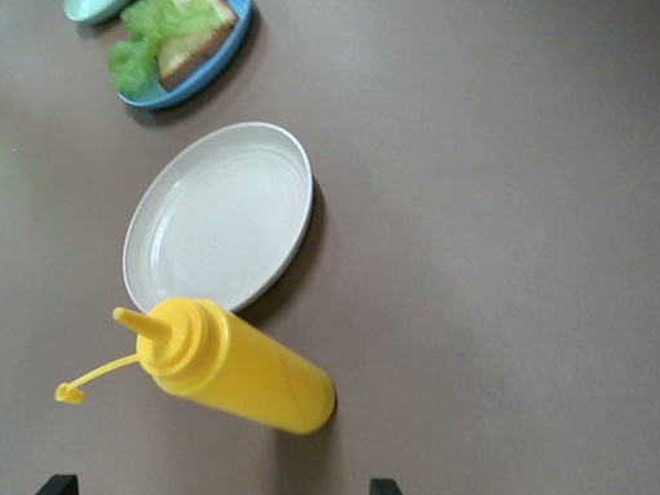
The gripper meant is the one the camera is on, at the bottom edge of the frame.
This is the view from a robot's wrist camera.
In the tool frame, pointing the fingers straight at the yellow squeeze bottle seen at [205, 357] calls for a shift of 1 centimetre to the left and 3 centimetres up.
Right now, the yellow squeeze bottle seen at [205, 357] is 7 centimetres from the gripper tips.
